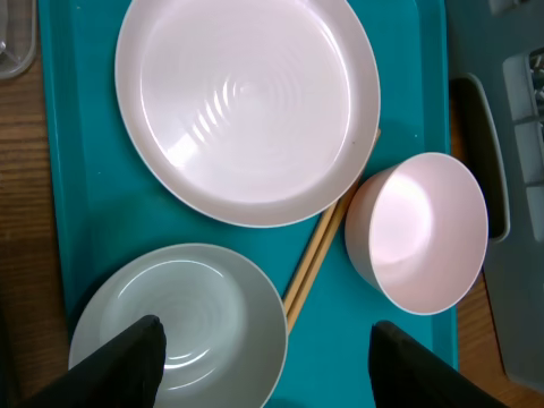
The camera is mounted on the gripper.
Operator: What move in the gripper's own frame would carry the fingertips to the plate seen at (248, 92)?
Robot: left by 1.3 cm, then up by 3.0 cm, then forward by 19.4 cm
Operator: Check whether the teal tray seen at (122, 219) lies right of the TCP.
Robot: nope
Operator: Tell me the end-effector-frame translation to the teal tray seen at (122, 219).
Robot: left by 9.0 cm, then down by 3.7 cm, then forward by 13.2 cm
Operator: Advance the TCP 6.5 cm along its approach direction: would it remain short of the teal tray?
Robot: yep
